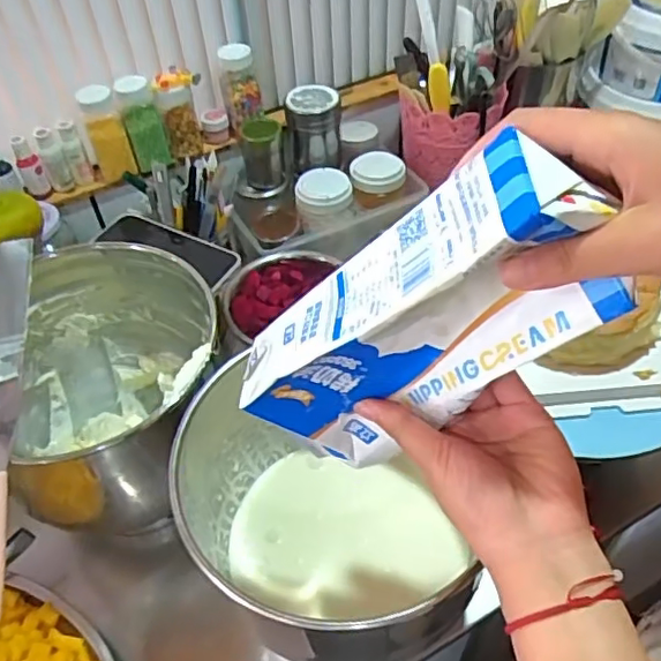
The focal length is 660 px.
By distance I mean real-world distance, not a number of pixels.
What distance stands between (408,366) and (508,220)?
0.385 ft

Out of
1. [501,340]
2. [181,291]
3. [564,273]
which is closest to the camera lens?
[564,273]

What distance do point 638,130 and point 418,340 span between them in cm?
14.3

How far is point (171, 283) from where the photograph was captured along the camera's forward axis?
62.3 cm

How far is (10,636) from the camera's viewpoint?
56.5 centimetres

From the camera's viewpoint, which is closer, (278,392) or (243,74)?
(278,392)

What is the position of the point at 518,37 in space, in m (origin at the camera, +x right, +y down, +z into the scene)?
(0.248, -0.387, 0.869)

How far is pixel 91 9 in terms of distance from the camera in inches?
27.89

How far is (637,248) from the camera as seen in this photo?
0.884ft

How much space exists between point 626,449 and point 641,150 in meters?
0.33

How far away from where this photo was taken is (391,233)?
1.095ft

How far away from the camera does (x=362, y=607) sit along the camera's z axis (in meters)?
0.52

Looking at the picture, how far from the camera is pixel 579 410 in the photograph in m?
0.55

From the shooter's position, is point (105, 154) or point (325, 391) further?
point (105, 154)

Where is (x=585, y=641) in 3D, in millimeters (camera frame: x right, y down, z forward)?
(118, 144, 300)

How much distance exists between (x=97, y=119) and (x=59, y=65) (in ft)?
0.21

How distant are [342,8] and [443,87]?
193 millimetres

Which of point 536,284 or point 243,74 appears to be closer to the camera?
point 536,284

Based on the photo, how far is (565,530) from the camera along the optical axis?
329 mm

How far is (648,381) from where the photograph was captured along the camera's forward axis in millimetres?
551

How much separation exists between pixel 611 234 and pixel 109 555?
588 millimetres

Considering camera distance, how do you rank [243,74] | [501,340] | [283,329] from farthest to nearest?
1. [243,74]
2. [283,329]
3. [501,340]

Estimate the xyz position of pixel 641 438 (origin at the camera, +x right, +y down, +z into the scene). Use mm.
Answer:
(257, 90, 537)
